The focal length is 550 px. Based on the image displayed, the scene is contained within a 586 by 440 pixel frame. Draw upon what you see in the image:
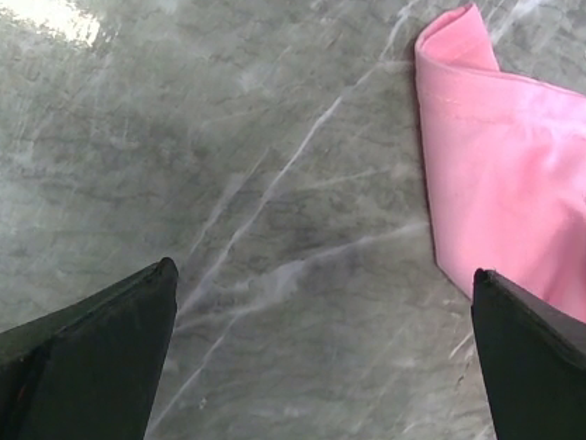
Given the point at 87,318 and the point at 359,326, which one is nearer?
the point at 87,318

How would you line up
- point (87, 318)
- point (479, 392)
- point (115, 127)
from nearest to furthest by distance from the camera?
point (87, 318) < point (115, 127) < point (479, 392)

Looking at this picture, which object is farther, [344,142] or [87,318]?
[344,142]

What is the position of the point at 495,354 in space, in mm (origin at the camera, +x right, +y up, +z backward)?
(47, -31, -124)

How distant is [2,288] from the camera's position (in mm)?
188

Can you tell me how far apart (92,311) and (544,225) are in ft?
0.675

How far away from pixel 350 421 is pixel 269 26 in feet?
0.569

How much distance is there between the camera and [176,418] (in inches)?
8.65

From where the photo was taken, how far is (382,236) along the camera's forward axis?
236 millimetres

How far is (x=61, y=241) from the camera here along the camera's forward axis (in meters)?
0.191

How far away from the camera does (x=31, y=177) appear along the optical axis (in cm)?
18.4

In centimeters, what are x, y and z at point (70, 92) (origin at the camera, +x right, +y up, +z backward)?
(-7.1, 4.1, -18.3)

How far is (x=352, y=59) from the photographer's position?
0.214 metres

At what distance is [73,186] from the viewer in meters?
0.189

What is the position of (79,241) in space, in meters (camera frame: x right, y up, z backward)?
(-0.072, -0.007, -0.194)

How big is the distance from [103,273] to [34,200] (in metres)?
0.033

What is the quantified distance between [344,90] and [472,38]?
0.206 ft

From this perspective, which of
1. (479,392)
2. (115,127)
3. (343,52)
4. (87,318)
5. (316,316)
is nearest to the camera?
(87,318)

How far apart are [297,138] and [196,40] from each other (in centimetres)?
5.1

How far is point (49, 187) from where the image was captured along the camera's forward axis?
187mm

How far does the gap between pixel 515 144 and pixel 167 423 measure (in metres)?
0.185

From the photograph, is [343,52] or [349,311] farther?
[349,311]

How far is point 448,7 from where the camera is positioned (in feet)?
0.735
